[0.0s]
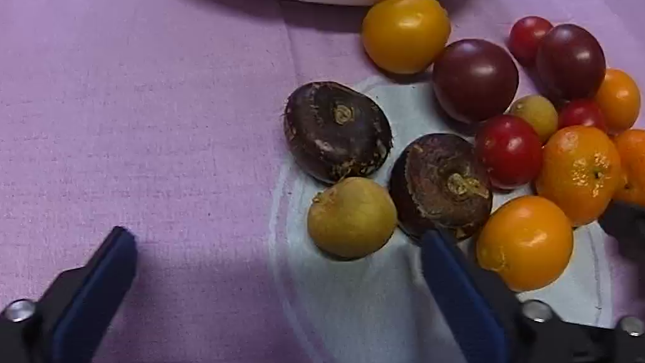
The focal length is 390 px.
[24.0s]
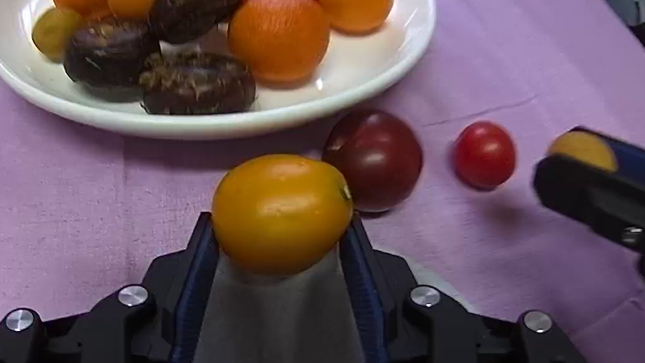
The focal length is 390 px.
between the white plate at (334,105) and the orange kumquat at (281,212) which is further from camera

white plate

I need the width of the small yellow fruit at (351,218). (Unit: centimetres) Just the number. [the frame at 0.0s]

2.9

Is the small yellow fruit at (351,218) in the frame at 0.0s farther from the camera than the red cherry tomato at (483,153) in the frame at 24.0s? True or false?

False.

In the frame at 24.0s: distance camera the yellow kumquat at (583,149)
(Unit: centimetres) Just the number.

9.7

